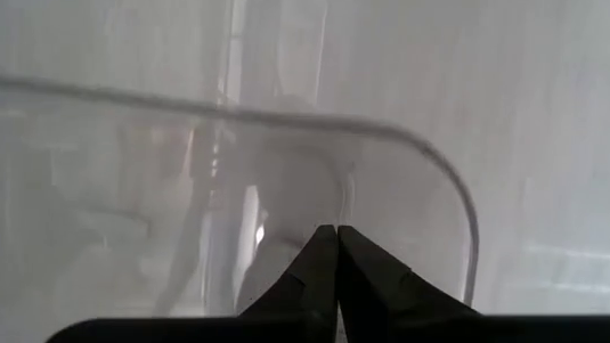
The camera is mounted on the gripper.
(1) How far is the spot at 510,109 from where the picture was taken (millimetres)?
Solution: 198
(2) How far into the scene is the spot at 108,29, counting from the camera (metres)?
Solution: 0.180
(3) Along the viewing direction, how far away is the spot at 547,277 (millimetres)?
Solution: 212
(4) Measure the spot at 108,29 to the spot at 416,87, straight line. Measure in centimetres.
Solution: 15.8
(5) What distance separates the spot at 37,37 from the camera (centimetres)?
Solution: 17.9
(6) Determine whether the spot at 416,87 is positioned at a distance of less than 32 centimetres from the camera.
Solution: yes
